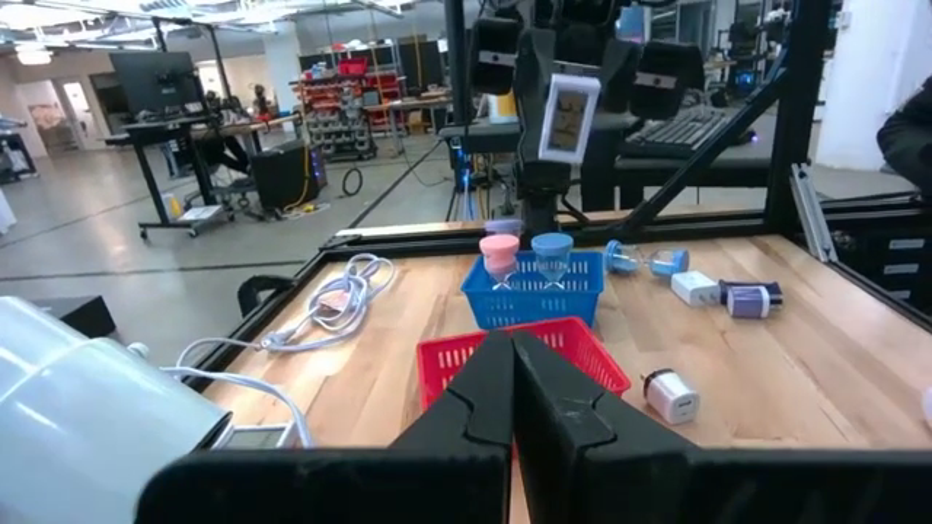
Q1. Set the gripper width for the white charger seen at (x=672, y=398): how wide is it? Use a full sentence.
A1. To grasp the white charger seen at (x=672, y=398), the gripper must open about 0.031 metres.

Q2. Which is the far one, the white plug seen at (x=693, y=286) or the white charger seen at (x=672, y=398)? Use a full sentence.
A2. Between the white charger seen at (x=672, y=398) and the white plug seen at (x=693, y=286), the one that lies farther from the camera is the white plug.

